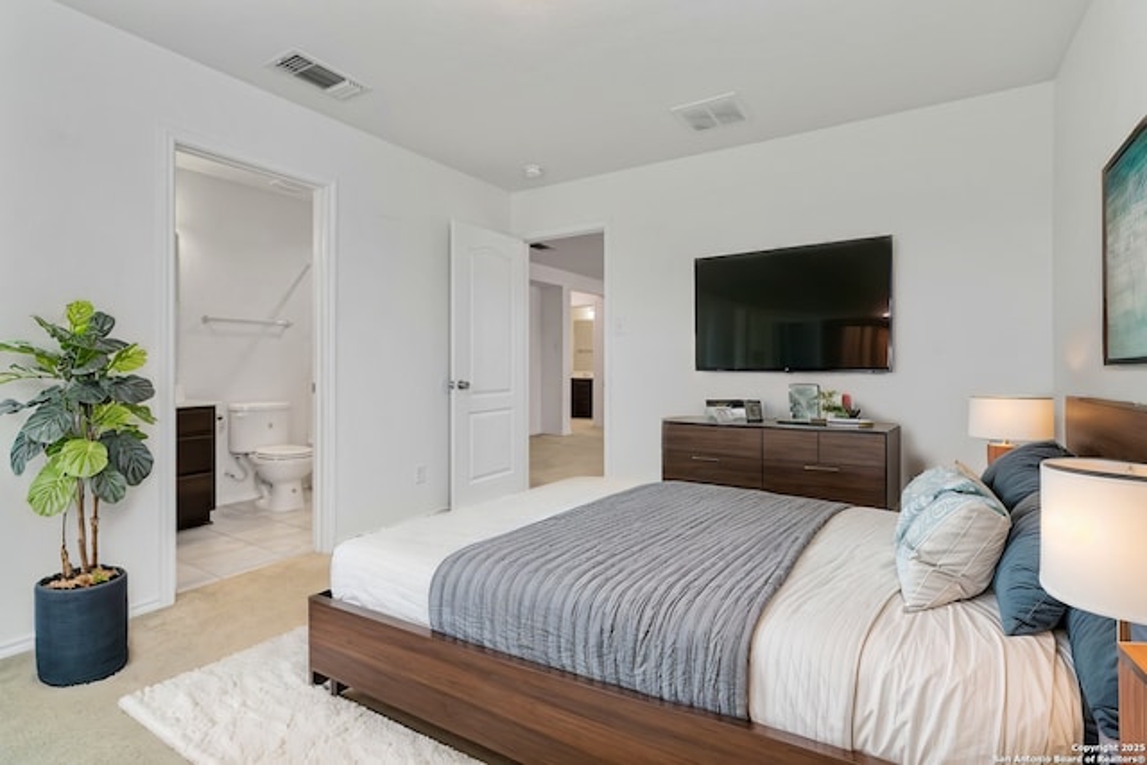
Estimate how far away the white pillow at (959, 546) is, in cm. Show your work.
Edges: (955, 463), (955, 602)
True span: about 31.5 cm
Span in pixels = 602 - 463 = 139 px
Focal length: about 600 px
Depth = focal length * true span / span in pixels = 600 * 31.5 / 139 = 136.0 cm
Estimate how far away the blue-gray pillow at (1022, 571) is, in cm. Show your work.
Edges: (1019, 502), (1051, 631)
True span: about 27.1 cm
Span in pixels = sqrt((1051 - 1019)^2 + (631 - 502)^2) = 133 px
Depth = focal length * true span / span in pixels = 600 * 27.1 / 133 = 122.3 cm
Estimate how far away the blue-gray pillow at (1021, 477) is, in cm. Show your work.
Edges: (995, 495), (1055, 442)
True span: about 25.9 cm
Span in pixels = sqrt((1055 - 995)^2 + (495 - 442)^2) = 80 px
Depth = focal length * true span / span in pixels = 600 * 25.9 / 80 = 194.2 cm
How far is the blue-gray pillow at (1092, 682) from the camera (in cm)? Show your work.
Edges: (1090, 613), (1100, 737)
True span: about 21.1 cm
Span in pixels = sqrt((1100 - 1090)^2 + (737 - 613)^2) = 124 px
Depth = focal length * true span / span in pixels = 600 * 21.1 / 124 = 102.1 cm
